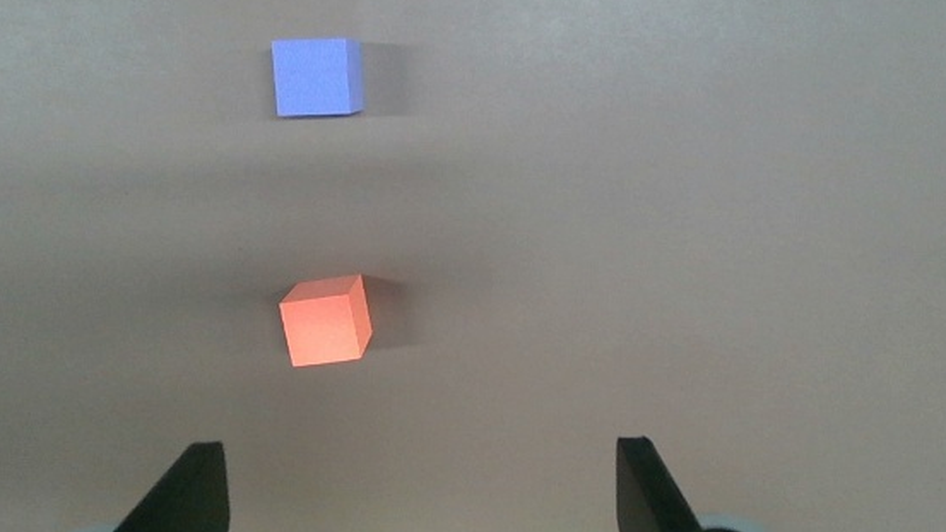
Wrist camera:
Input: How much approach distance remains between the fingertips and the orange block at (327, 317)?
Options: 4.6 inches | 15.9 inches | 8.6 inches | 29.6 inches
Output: 15.9 inches
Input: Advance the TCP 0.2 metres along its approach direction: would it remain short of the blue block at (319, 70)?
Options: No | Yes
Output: Yes
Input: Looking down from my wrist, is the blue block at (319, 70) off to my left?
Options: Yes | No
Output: Yes
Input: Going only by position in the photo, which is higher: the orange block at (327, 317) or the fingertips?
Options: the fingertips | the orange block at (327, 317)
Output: the orange block at (327, 317)
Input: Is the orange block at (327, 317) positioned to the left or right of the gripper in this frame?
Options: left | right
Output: left
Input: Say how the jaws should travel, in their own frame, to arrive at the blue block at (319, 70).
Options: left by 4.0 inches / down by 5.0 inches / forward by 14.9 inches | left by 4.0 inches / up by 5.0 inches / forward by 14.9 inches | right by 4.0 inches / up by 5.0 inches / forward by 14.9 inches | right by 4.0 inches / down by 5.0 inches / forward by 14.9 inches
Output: left by 4.0 inches / up by 5.0 inches / forward by 14.9 inches
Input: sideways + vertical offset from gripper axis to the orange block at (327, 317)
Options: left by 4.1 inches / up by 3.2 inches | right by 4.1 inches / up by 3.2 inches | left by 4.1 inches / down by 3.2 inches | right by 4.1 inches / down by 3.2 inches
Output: left by 4.1 inches / down by 3.2 inches
